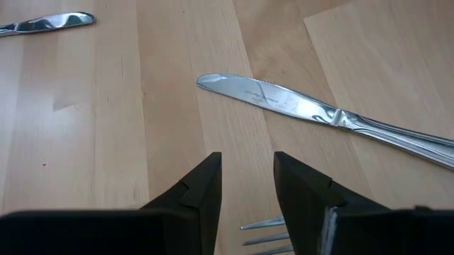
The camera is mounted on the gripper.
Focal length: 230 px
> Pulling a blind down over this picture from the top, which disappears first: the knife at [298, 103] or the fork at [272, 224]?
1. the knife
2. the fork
1
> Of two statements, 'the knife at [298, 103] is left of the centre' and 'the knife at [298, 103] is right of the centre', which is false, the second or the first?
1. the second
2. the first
2
